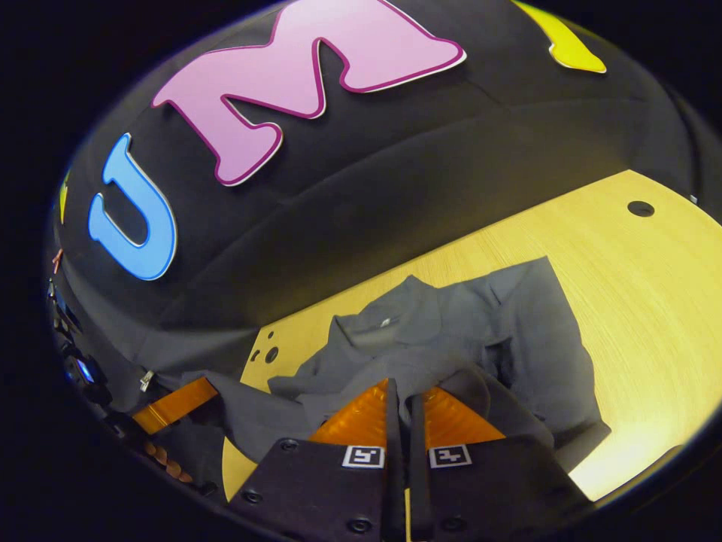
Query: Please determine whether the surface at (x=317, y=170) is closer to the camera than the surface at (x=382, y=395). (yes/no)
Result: No
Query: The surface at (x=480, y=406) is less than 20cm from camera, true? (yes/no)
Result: Yes
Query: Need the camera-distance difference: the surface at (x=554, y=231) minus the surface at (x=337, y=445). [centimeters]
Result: The surface at (x=554, y=231) sits deeper in the scene than the surface at (x=337, y=445), by 23.4cm.
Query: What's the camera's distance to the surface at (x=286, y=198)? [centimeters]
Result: In camera coordinates, the surface at (x=286, y=198) has a depth of 32.1cm.
